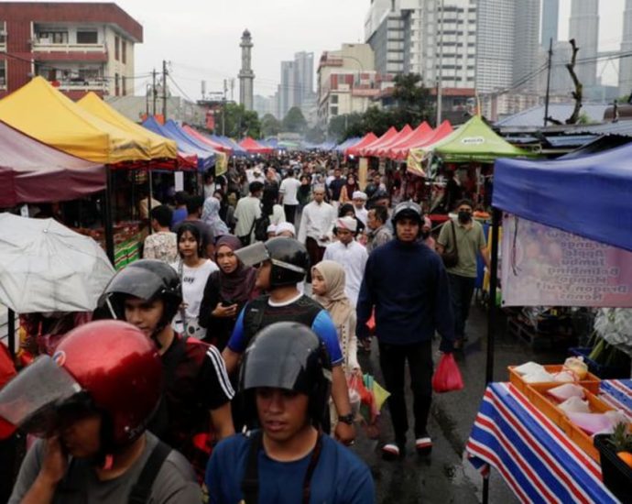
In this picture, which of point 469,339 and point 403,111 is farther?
point 403,111

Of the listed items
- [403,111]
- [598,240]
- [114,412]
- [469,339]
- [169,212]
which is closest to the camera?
[114,412]

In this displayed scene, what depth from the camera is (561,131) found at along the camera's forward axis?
1257 cm

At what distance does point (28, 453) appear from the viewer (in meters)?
2.10

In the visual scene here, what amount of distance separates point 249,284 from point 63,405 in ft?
11.7

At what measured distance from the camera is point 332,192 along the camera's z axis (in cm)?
2153

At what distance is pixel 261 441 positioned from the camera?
222 centimetres

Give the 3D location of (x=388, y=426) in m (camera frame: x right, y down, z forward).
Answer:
(0.63, 1.52, 6.34)

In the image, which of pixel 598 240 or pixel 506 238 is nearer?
pixel 598 240

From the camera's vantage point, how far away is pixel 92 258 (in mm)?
4543

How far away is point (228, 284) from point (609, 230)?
3075 millimetres

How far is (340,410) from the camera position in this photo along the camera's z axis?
3.85 meters

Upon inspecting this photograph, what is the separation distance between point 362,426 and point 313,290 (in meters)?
1.33

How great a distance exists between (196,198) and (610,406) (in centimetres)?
514

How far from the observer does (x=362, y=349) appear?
338 inches

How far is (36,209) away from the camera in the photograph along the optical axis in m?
9.13

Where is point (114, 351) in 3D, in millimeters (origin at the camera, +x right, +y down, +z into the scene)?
(-538, 265, 1944)

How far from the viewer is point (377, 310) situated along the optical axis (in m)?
5.57

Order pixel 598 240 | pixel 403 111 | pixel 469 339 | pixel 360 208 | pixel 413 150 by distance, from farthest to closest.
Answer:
pixel 403 111 → pixel 413 150 → pixel 360 208 → pixel 469 339 → pixel 598 240

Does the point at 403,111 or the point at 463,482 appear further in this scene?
the point at 403,111

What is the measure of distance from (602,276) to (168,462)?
3704 millimetres

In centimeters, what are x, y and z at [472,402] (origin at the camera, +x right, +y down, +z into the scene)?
(152, 147, 710)

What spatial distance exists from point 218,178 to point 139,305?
19.0 m
